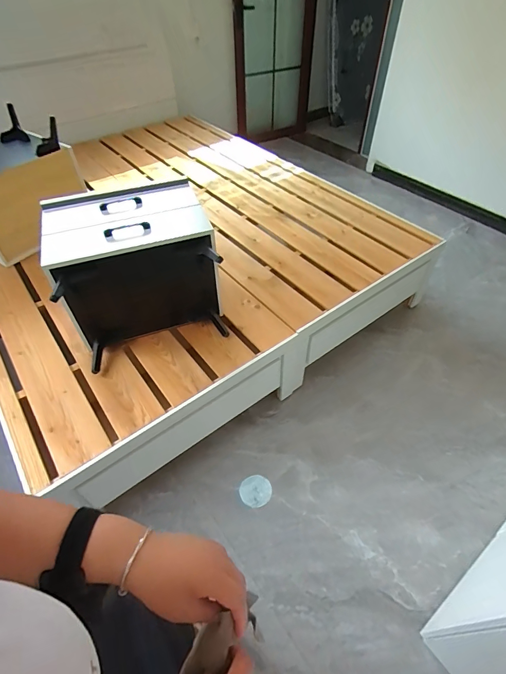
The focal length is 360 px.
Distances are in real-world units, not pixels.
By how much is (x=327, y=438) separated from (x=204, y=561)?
3.596ft

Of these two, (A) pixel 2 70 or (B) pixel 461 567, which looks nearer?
(B) pixel 461 567

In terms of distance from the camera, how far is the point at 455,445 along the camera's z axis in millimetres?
1315

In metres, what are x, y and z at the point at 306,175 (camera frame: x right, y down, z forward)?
(0.287, -0.864, 1.938)

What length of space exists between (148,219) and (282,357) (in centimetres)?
61.4

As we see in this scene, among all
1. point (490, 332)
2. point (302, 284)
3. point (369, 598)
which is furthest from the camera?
point (490, 332)

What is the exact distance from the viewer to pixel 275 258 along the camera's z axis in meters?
1.515

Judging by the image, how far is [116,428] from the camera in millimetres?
1027

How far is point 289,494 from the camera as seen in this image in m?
1.242

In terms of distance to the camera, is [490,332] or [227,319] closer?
[227,319]

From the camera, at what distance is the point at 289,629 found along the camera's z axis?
3.299 ft

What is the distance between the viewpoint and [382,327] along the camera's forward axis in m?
1.742

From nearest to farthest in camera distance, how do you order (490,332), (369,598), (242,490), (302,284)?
(369,598)
(242,490)
(302,284)
(490,332)

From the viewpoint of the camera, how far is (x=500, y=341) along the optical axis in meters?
1.596

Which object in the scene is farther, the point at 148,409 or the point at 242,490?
the point at 242,490

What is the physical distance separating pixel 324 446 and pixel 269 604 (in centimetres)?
52.3

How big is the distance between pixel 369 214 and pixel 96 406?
1373 millimetres

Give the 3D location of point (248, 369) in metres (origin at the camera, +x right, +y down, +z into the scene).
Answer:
(-0.016, 0.104, 1.158)

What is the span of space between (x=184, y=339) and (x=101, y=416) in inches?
13.53

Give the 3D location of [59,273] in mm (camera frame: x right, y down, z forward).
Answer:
(-517, -170, 971)

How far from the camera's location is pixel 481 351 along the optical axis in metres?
1.587

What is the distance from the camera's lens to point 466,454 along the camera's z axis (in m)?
1.289

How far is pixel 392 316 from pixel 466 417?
56.8 centimetres
